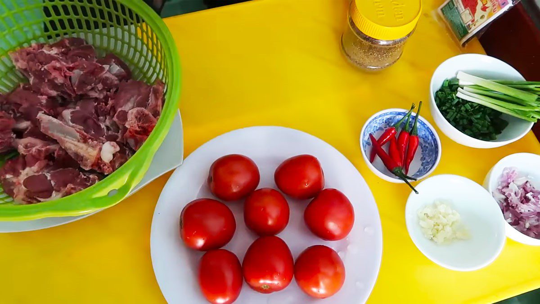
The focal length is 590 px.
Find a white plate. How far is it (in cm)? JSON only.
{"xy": [470, 218], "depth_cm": 61.4}
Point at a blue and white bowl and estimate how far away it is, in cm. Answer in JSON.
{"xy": [421, 154], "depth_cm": 65.0}
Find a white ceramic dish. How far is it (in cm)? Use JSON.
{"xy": [481, 71], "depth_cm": 66.8}
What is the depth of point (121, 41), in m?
0.647
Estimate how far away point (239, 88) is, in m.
0.684
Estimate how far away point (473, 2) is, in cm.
68.7
